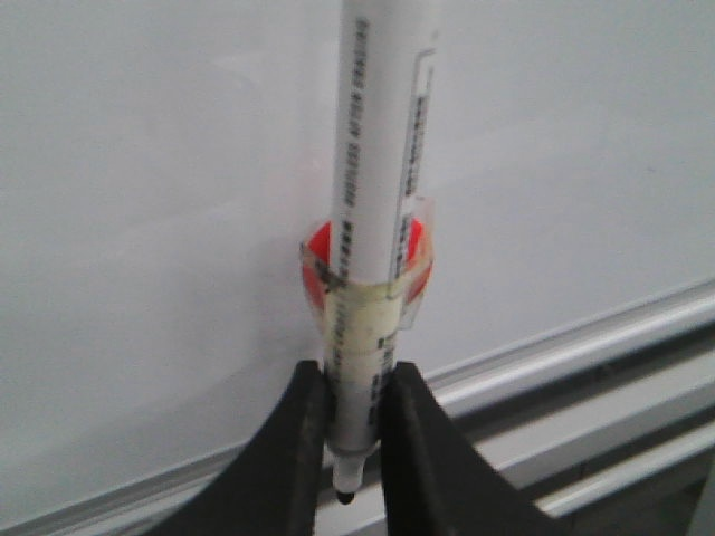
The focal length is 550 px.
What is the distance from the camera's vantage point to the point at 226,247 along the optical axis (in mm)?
160

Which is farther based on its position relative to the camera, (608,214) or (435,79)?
(608,214)

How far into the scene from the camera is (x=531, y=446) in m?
0.226

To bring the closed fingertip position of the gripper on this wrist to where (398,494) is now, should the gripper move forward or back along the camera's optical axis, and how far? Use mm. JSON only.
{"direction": "back", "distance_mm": 27}

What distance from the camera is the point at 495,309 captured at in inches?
8.55

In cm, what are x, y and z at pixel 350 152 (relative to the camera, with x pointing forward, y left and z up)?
(8.9, 0.1, 1.5)

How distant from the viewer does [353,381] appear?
4.44 inches

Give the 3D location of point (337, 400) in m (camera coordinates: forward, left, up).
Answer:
(0.116, 0.004, -0.032)

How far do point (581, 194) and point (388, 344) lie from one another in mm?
127

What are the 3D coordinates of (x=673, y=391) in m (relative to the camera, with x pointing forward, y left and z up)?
(0.246, -0.139, -0.064)

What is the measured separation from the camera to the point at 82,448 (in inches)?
6.71

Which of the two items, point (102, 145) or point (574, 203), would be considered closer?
point (102, 145)

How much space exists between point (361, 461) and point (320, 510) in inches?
3.21

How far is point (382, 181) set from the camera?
0.297 ft

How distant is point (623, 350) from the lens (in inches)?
9.42

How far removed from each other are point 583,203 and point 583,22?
0.065 metres

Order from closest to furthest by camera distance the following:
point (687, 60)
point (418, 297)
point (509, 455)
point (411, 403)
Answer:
point (411, 403)
point (418, 297)
point (687, 60)
point (509, 455)

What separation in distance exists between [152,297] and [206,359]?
29mm

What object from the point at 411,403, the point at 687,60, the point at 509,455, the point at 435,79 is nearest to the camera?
the point at 411,403

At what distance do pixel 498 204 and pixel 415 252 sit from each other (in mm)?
91

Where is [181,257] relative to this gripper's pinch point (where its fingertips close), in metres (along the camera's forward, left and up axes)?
(0.039, 0.049, 0.030)

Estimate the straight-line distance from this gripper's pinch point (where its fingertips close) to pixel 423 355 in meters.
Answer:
0.103

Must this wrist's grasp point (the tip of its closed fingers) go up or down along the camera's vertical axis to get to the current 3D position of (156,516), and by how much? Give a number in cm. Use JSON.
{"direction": "down", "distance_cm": 5.5}

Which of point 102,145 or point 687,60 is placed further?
point 687,60

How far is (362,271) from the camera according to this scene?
99 mm

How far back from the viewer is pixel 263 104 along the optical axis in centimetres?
14.6
